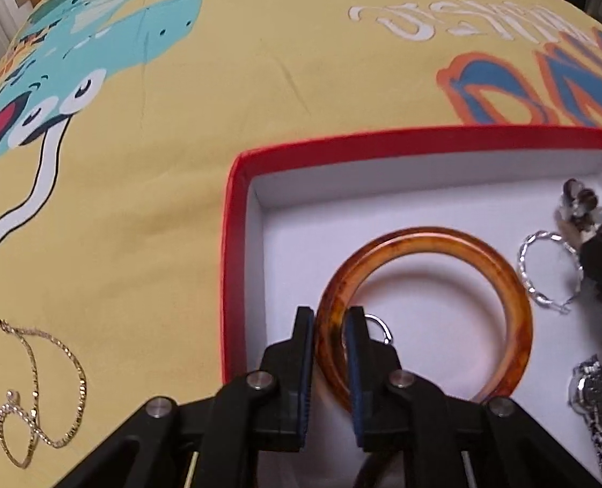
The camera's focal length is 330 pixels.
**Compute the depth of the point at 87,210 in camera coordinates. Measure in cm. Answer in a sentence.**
The camera sees the point at 87,210 at a depth of 18.0 cm.

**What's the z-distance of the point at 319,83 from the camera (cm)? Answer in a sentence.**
Looking through the camera, the point at 319,83 is about 19.7 cm away.

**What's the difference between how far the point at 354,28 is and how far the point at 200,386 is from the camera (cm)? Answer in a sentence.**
The depth gap between the point at 200,386 and the farther point at 354,28 is 11.0 cm.

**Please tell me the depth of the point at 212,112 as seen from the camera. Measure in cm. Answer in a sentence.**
The point at 212,112 has a depth from the camera of 19.8 cm.

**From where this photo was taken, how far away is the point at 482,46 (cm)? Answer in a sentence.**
Relative to the camera, the point at 482,46 sits at a depth of 20.2 cm.

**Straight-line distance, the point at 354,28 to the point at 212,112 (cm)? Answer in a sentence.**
The distance of the point at 354,28 from the point at 212,112 is about 14.6 cm.

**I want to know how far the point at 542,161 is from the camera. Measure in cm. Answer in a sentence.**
The z-distance from the camera to the point at 542,161 is 12.8 cm.

